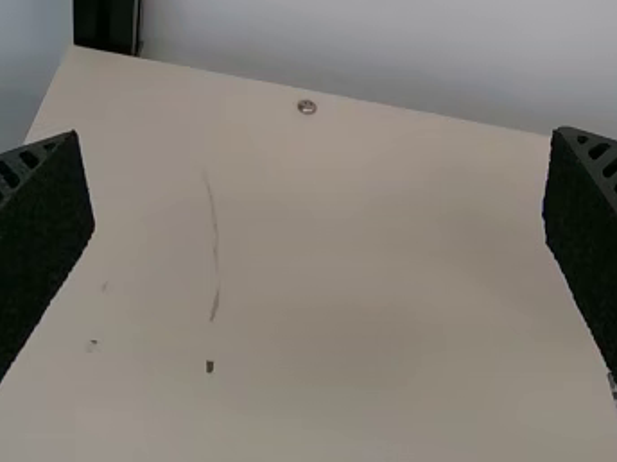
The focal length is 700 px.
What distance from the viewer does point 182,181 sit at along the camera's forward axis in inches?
17.25

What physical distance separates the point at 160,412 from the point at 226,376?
3.6cm

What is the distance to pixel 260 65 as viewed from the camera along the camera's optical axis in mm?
546

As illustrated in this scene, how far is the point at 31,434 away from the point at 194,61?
306 mm

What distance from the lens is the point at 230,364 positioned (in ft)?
1.229

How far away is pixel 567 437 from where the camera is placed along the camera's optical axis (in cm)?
39.0

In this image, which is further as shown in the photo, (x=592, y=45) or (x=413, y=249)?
(x=592, y=45)

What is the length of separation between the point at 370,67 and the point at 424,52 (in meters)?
0.044

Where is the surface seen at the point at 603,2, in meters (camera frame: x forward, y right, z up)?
(0.492, 0.221, 0.170)

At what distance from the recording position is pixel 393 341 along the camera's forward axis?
0.403 metres

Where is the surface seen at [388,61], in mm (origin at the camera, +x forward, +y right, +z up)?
(541, 63, 134)

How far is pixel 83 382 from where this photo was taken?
0.354 m

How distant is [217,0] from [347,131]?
0.136 m

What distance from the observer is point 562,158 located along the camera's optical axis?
11.8 centimetres

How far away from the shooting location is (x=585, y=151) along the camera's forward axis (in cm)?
11.1

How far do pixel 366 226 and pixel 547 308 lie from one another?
12.5 cm

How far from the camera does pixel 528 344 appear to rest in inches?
16.56

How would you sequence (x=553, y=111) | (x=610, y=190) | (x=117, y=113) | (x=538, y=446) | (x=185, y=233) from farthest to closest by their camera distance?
(x=553, y=111) → (x=117, y=113) → (x=185, y=233) → (x=538, y=446) → (x=610, y=190)

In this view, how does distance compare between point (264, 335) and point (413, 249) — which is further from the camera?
point (413, 249)

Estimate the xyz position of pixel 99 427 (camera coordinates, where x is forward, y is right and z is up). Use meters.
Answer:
(0.344, -0.096, -0.089)

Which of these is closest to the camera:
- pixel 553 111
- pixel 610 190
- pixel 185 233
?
pixel 610 190

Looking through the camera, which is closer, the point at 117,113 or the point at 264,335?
the point at 264,335
